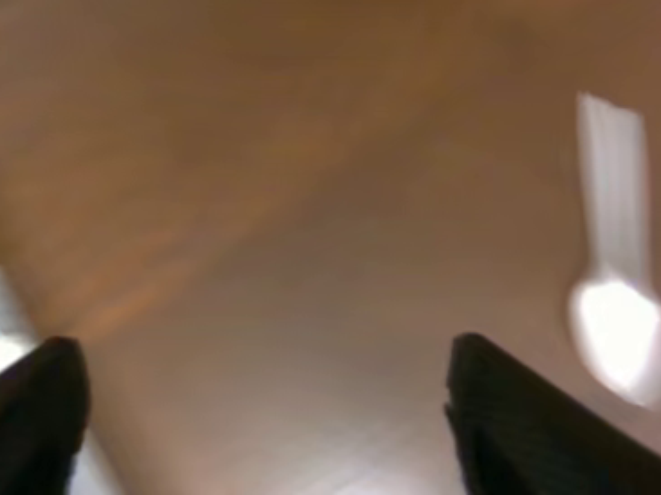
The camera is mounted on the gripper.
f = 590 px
Q: How far apart are the fingertips and the white spoon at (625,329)?
A: approximately 0.327 m
